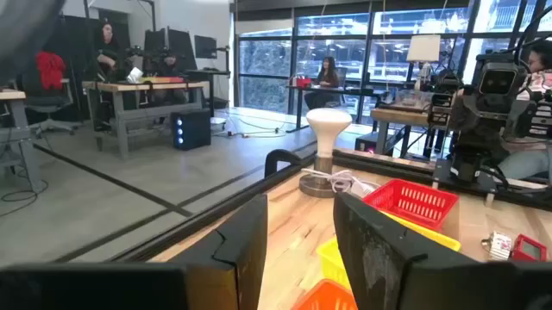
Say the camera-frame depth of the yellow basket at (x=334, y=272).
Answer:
about 11.9 inches
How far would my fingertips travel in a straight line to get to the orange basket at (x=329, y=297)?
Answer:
about 7.8 inches
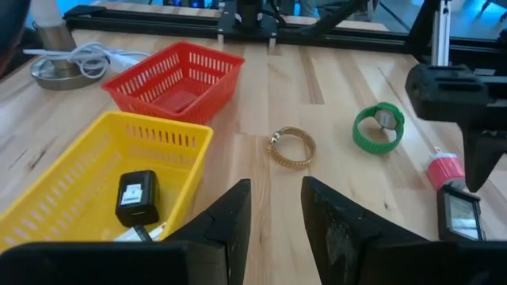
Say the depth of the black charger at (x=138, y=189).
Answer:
about 8.6 inches
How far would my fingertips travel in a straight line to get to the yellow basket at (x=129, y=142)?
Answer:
about 8.5 inches
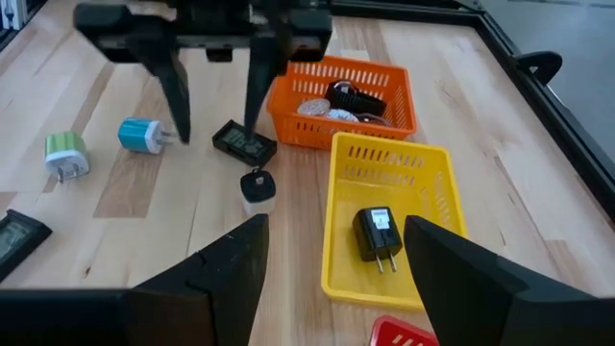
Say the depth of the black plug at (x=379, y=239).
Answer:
about 10.3 inches
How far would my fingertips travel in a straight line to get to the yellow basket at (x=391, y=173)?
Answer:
about 9.1 inches
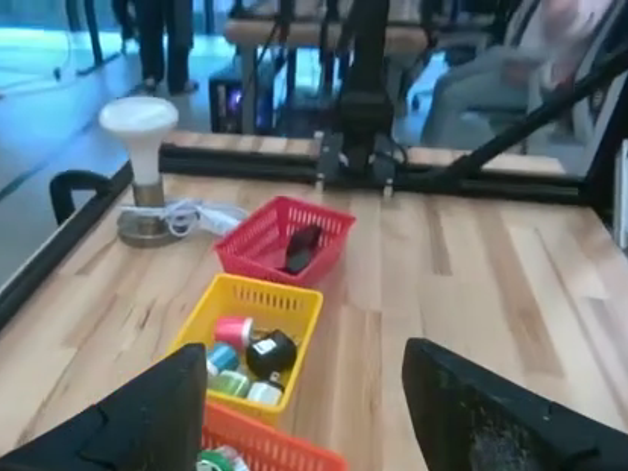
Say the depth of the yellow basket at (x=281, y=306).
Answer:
about 19.7 inches
